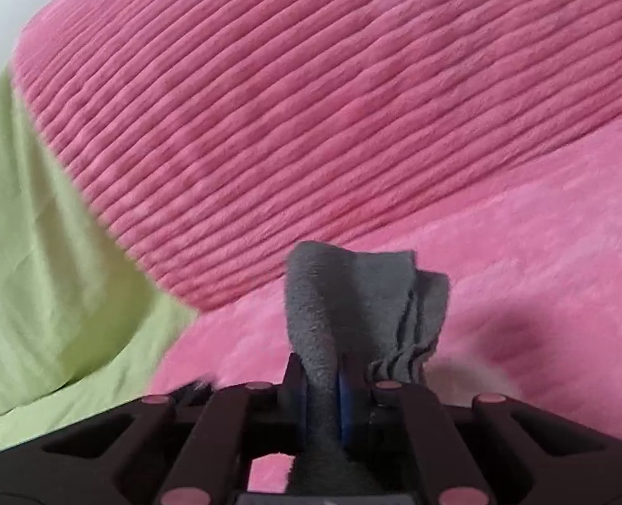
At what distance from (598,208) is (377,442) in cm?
30.3

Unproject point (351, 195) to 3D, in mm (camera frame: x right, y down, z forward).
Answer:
(39, -55, 456)

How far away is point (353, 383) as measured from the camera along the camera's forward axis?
105 millimetres

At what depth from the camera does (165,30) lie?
0.413 metres

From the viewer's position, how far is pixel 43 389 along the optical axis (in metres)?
0.722

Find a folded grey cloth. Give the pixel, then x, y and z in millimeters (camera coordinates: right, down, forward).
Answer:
[354,295], at (16, 15, 171)

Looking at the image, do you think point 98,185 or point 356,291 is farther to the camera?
point 98,185

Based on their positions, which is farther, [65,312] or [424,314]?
[65,312]

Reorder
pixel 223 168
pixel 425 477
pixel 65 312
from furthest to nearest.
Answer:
1. pixel 65 312
2. pixel 223 168
3. pixel 425 477

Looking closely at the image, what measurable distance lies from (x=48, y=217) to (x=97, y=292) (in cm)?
12.4

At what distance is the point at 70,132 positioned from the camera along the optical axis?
0.478 m

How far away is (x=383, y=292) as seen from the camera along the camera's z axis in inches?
6.81

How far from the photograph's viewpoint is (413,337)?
159mm

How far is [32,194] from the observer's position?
1.803 ft

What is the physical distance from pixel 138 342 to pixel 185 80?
38.2 centimetres

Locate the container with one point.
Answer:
[468,380]

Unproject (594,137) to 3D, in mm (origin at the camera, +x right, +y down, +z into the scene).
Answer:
(267, -109, 380)

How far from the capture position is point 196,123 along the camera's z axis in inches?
17.49

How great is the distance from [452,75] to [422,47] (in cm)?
3.6
